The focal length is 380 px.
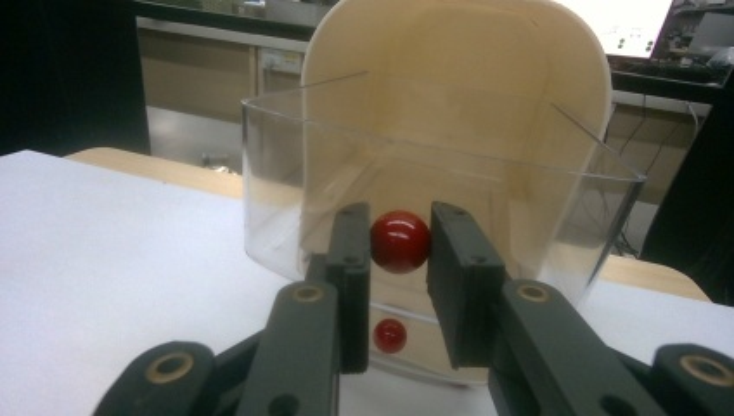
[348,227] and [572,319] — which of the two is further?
[348,227]

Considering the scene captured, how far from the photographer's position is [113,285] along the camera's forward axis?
0.919 ft

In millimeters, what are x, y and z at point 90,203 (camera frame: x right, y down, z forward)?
(-275, -4, 373)

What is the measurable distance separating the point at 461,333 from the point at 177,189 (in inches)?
16.26

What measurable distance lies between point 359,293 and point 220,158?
6.970ft

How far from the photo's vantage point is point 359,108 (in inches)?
9.85

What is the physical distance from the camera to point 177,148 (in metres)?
2.068

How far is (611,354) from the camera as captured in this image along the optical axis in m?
0.054

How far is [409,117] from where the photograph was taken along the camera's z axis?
30.1 cm

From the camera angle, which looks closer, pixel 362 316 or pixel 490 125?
pixel 362 316

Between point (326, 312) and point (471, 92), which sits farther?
point (471, 92)

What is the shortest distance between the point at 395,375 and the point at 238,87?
1.604 m

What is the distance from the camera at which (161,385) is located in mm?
52

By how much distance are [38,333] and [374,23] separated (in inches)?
10.95

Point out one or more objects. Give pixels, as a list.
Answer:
- clear drawer (284, 174)

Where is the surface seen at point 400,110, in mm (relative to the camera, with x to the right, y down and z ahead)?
(27, -78, 300)

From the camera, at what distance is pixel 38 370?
0.708 feet

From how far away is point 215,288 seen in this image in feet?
0.955
